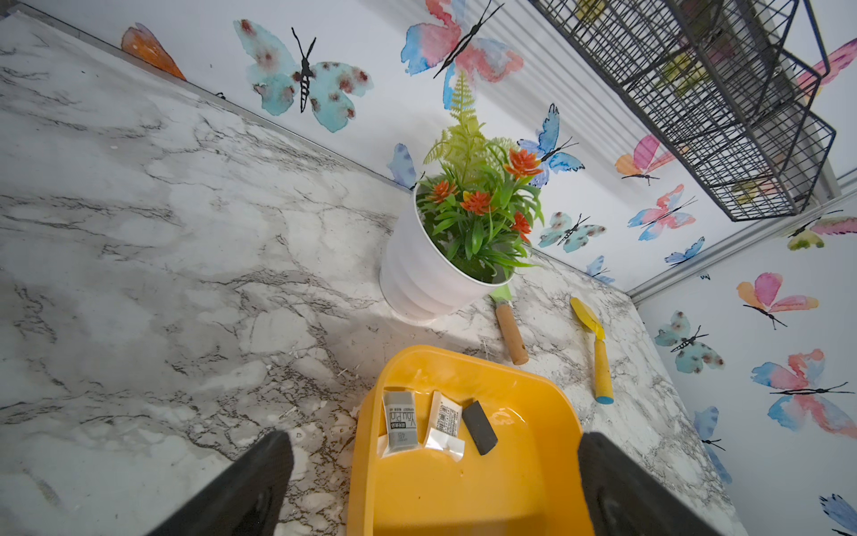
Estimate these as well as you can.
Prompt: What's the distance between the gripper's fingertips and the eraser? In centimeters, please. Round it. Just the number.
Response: 25

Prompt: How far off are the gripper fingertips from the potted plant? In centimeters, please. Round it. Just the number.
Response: 20

